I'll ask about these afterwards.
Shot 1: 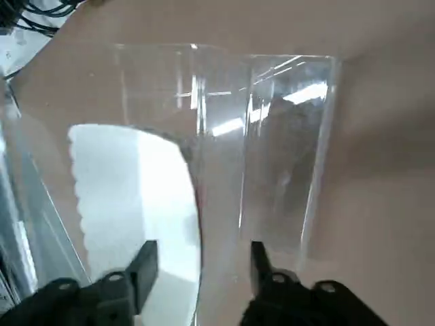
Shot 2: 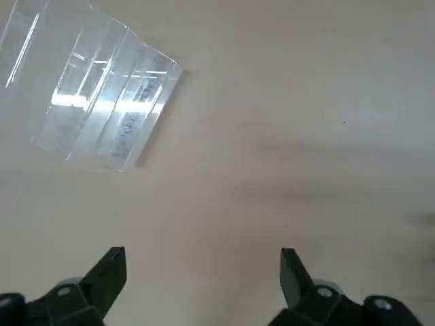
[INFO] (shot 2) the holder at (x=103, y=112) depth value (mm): 558
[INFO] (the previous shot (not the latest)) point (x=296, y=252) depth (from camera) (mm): 331
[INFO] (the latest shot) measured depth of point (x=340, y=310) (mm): 89
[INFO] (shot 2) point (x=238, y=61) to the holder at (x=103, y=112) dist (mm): 305
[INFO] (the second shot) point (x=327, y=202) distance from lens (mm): 583
